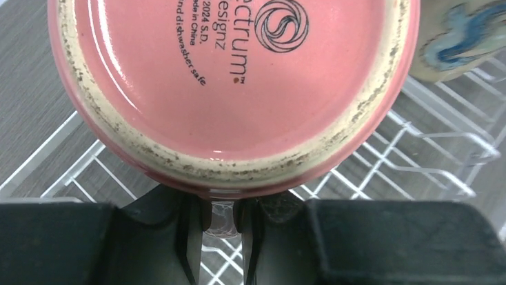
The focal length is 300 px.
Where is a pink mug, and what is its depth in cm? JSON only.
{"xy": [233, 58], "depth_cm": 6.6}
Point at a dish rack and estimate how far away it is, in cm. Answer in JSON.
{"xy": [431, 144], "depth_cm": 27.5}
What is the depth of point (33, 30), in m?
0.339
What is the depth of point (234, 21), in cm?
6.6
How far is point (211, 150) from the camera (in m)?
0.066
